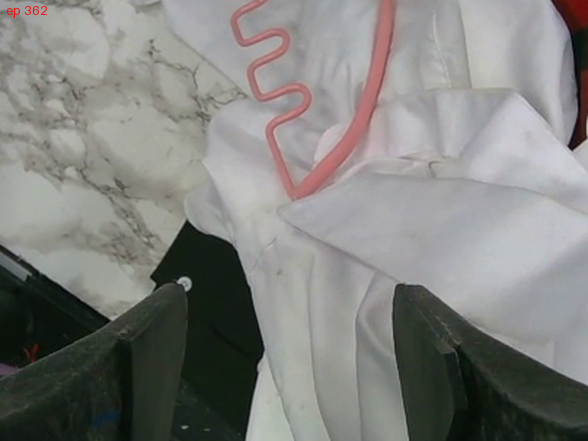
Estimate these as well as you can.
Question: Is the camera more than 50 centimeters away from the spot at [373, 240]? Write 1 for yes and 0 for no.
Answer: 0

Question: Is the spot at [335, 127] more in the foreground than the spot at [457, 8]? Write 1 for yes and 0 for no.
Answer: 0

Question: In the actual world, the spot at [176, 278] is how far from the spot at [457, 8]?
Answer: 28.4 centimeters.

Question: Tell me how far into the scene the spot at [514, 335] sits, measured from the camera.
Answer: 17.9 centimeters.

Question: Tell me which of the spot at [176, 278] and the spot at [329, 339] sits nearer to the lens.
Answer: The spot at [329, 339].

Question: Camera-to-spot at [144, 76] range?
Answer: 48.3 centimeters.

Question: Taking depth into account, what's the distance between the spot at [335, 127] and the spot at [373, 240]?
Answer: 14.3 centimeters.

